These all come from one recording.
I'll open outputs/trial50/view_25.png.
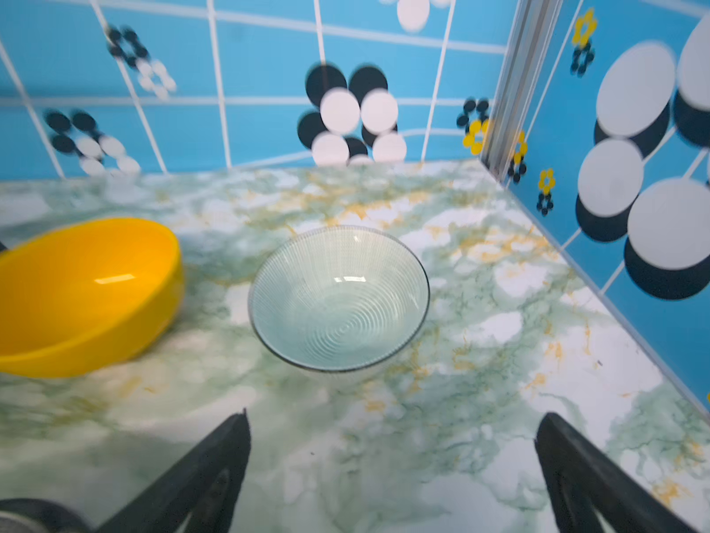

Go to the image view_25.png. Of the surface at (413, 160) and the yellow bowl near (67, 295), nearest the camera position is the yellow bowl near (67, 295).
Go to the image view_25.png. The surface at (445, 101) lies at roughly 17.0 inches from the camera.
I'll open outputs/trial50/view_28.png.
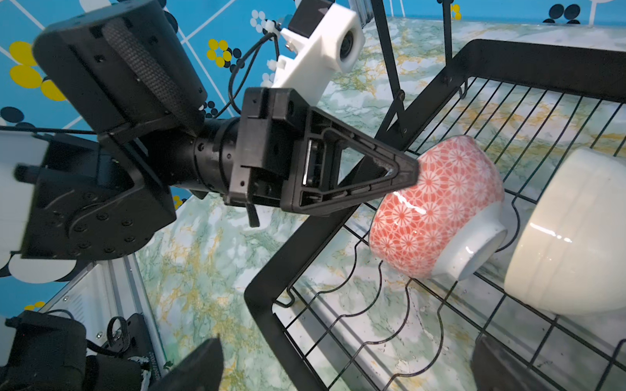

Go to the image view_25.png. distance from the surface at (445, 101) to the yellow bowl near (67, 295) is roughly 18.4 inches
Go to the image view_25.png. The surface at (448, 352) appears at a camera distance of 8.6 inches.
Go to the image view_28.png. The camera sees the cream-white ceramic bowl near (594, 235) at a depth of 5.1 inches.
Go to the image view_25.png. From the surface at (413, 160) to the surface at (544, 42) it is 8.5 inches.
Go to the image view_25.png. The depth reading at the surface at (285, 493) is 6.5 inches.
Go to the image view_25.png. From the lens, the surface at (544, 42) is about 13.7 inches away.
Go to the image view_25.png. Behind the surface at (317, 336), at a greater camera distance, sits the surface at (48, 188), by 5.6 inches.
